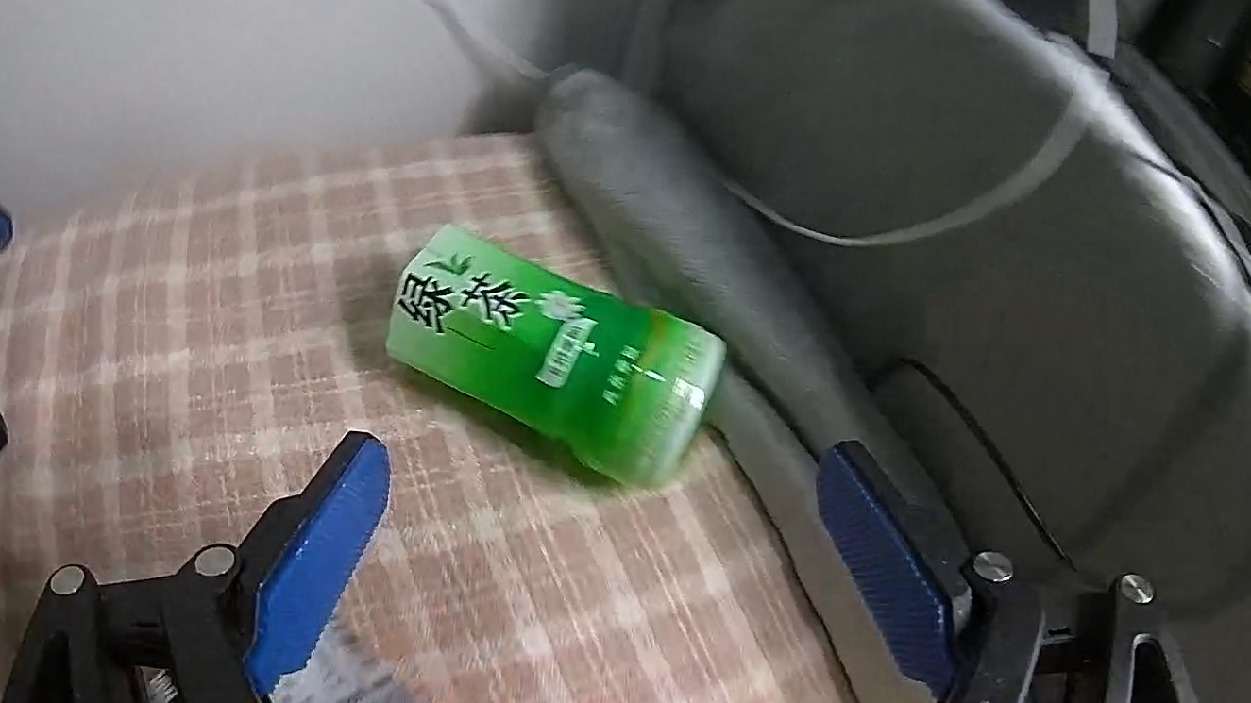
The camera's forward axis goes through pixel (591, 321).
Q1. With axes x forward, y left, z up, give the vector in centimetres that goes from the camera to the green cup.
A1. (19.4, 1.3, -2.3)

